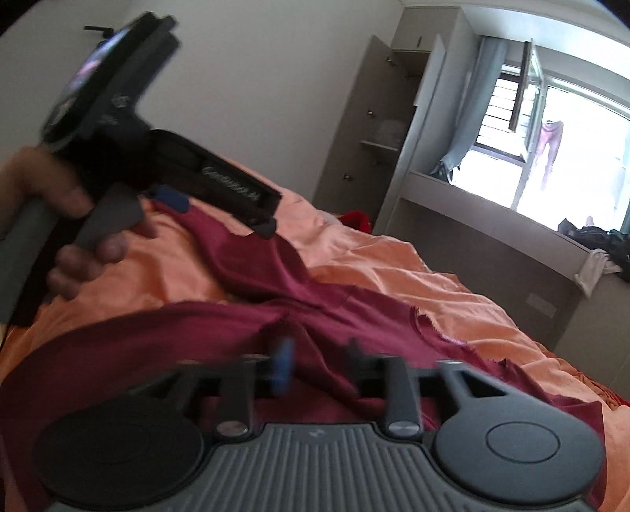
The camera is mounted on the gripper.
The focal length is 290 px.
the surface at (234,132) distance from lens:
1.5 m
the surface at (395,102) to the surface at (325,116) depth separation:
0.3 m
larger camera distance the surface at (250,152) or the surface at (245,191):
the surface at (250,152)
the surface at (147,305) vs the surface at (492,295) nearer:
the surface at (147,305)
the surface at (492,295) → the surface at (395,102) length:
1.8 m
